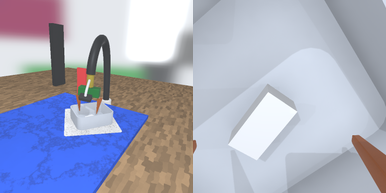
How far does the bin at (302, 60) lie from the point of view of this shot? Reply in plain English. The bin at (302, 60) sits 16.5 cm from the camera.
In this image, which is closer: the point at (287, 133) or the block at (262, 122)? Reply in plain English. Comparing the point at (287, 133) and the block at (262, 122), the smaller distance from the camera belongs to the block at (262, 122).
Who's farther from the camera here, the point at (244, 20) or the point at (238, 188)? Reply in plain English. Given the point at (244, 20) and the point at (238, 188), the farther one from the lens is the point at (238, 188).
Range to the point at (201, 190)? Reply in plain English. The camera is separated from the point at (201, 190) by 20.1 cm.
Can you estimate how far the point at (287, 133) is from the bin at (302, 60)? Reply in plain English. Straight-line distance, the bin at (302, 60) to the point at (287, 133): 7.2 cm.
